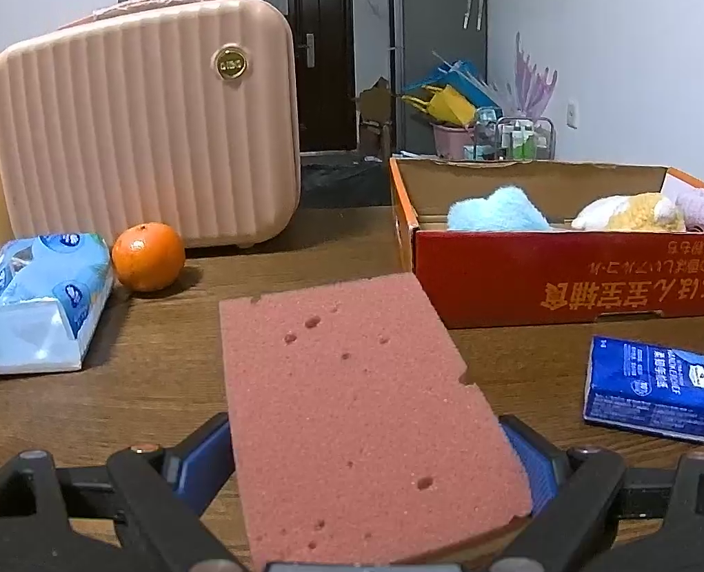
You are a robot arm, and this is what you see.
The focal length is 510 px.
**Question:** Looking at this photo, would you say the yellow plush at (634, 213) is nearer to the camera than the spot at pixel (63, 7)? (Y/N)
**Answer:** Y

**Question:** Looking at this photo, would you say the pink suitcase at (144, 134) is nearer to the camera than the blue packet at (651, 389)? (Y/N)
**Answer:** N

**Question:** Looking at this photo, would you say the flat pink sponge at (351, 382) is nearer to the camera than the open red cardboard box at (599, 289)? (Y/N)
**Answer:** Y

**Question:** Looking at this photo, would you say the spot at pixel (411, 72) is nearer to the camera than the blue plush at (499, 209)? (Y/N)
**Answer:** N

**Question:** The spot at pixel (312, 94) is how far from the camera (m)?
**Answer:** 4.559 m

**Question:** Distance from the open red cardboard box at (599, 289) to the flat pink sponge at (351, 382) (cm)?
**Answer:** 25.5 cm

